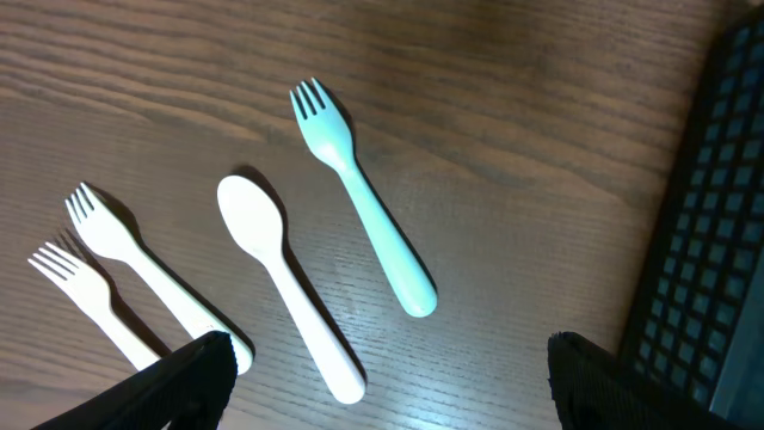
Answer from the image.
- From the camera's view, which of the two is not the rightmost: the pale plastic fork at (325,129) or the smaller white fork at (73,275)?
= the smaller white fork
- To make the smaller white fork at (73,275) bump the pale plastic fork at (325,129) by a sideways shove, should the shove go rightward or leftward, as the camera sees it?
= rightward
